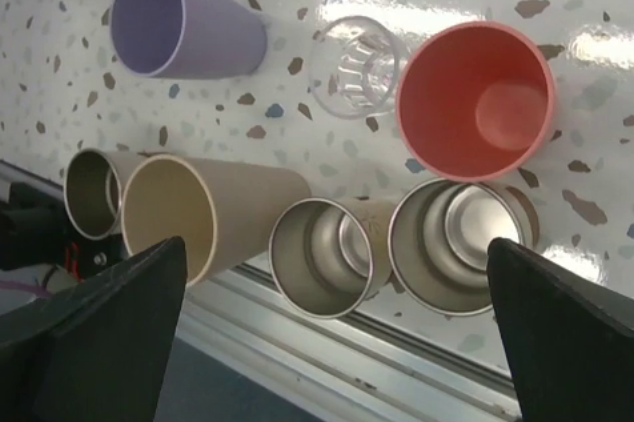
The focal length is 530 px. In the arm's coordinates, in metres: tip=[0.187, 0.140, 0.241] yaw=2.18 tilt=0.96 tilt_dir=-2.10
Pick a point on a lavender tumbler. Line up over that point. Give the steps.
Lavender tumbler: pixel (187, 25)
Spot straight below the gripper: (515, 204)
Gap right in the picture ≈ -0.191 m
Gap up in the picture ≈ 0.118 m
Picture right, in the arm's axes = (cos(yaw), sin(yaw)) = (cos(2.18), sin(2.18)) = (-0.572, 0.820)
Picture up, in the arm's axes = (-sin(yaw), cos(yaw)) = (-0.820, -0.572)
Move = gap right × picture right + gap up × picture up = -0.191 × (-0.572, 0.820) + 0.118 × (-0.820, -0.572) = (0.012, -0.224) m
Target = tip + move = (0.187, 0.140) + (0.012, -0.224) = (0.199, -0.084) m
Distance to move = √(0.012² + (-0.224)²) = 0.224 m
Already lined up (within 0.02 m)? 0.224 ≥ 0.02, so no
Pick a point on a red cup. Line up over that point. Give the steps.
Red cup: pixel (477, 89)
Spot straight below the gripper: (515, 204)
Gap right in the picture ≈ -0.022 m
Gap up in the picture ≈ 0.075 m
Picture right, in the arm's axes = (cos(yaw), sin(yaw)) = (cos(2.18), sin(2.18)) = (-0.572, 0.820)
Picture up, in the arm's axes = (-sin(yaw), cos(yaw)) = (-0.820, -0.572)
Move = gap right × picture right + gap up × picture up = -0.022 × (-0.572, 0.820) + 0.075 × (-0.820, -0.572) = (-0.049, -0.061) m
Target = tip + move = (0.187, 0.140) + (-0.049, -0.061) = (0.138, 0.079) m
Distance to move = √((-0.049)² + (-0.061)²) = 0.078 m
Already lined up (within 0.02 m)? 0.078 ≥ 0.02, so no
